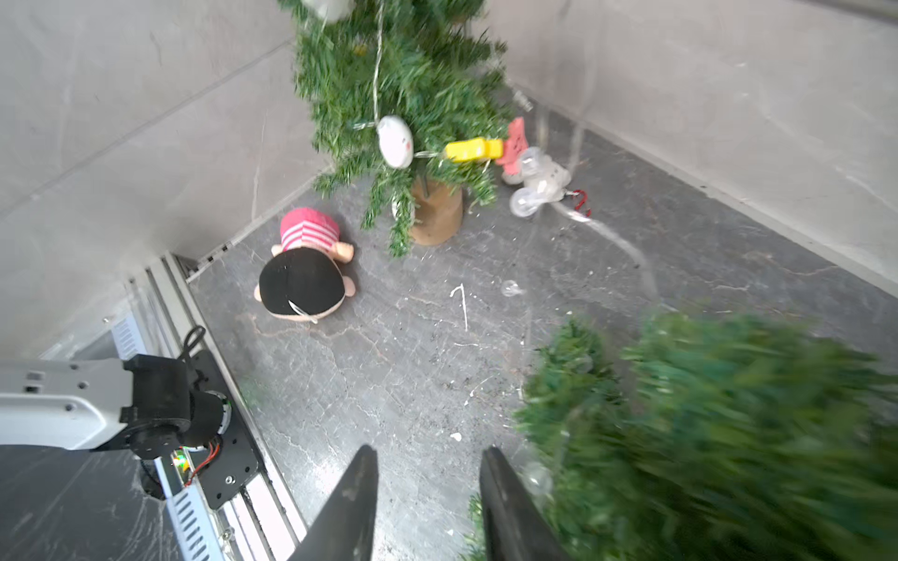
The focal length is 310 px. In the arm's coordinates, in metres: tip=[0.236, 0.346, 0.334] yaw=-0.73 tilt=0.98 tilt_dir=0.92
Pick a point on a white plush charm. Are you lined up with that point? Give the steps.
White plush charm: at (394, 133)
Going straight down, the gripper lands at: (463, 468)
Error right in the image ≈ -0.046 m
Error up in the image ≈ 0.248 m
Image right, in the arm's axes = (cos(yaw), sin(yaw)) = (cos(-0.73), sin(-0.73)) = (0.745, -0.667)
Image up, in the arm's axes = (-sin(yaw), cos(yaw)) = (0.667, 0.745)
Move = error right × image right + error up × image up = -0.046 × (0.745, -0.667) + 0.248 × (0.667, 0.745) = (0.131, 0.215) m
Goal = tip + move = (0.236, 0.346) + (0.131, 0.215) = (0.367, 0.561) m
Length of the move = √(0.131² + 0.215²) = 0.252 m
Lined up (within 0.02 m)? 0.252 ≥ 0.02, so no
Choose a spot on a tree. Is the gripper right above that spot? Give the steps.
Tree: at (435, 86)
Going straight down, the gripper lands at: (463, 468)
Error right in the image ≈ -0.007 m
Error up in the image ≈ 0.277 m
Image right, in the arm's axes = (cos(yaw), sin(yaw)) = (cos(-0.73), sin(-0.73)) = (0.745, -0.667)
Image up, in the arm's axes = (-sin(yaw), cos(yaw)) = (0.667, 0.745)
Move = error right × image right + error up × image up = -0.007 × (0.745, -0.667) + 0.277 × (0.667, 0.745) = (0.180, 0.211) m
Goal = tip + move = (0.236, 0.346) + (0.180, 0.211) = (0.416, 0.557) m
Length of the move = √(0.180² + 0.211²) = 0.277 m
Lined up (within 0.02 m)? 0.277 ≥ 0.02, so no
